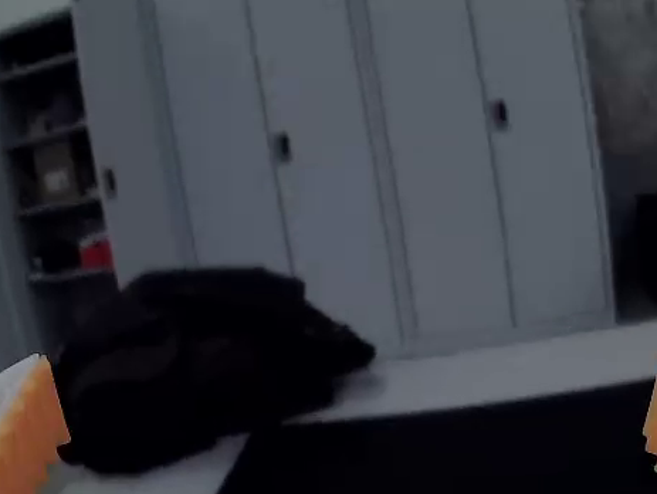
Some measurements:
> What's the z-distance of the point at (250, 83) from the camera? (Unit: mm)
Maybe 3444 mm.
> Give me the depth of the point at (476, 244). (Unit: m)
Its depth is about 3.460 m.
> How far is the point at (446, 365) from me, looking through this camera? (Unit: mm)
1089 mm or so.
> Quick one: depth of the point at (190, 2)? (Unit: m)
About 3.401 m.
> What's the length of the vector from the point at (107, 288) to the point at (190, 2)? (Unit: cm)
It's about 161.4 cm.
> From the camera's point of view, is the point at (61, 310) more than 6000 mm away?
No.
